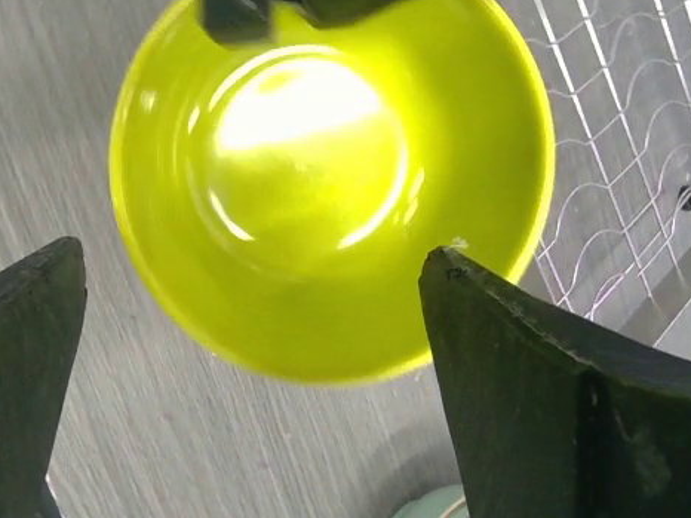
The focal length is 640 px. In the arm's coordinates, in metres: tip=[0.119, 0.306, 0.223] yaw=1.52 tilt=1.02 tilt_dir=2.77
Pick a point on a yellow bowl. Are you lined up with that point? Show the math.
Yellow bowl: at (334, 150)
Going straight down, the gripper lands at: (192, 253)
Offset right in the image ≈ 0.045 m
Offset up in the image ≈ 0.031 m
Image right, in the arm's axes = (cos(yaw), sin(yaw)) = (cos(1.52), sin(1.52)) = (0.051, 0.999)
Image up, in the arm's axes = (-sin(yaw), cos(yaw)) = (-0.999, 0.051)
Move = offset right × image right + offset up × image up = 0.045 × (0.051, 0.999) + 0.031 × (-0.999, 0.051) = (-0.029, 0.047) m
Target = tip + move = (0.119, 0.306) + (-0.029, 0.047) = (0.090, 0.353) m
Distance to move = √((-0.029)² + 0.047²) = 0.055 m
Lined up (within 0.02 m)? 0.055 ≥ 0.02, so no
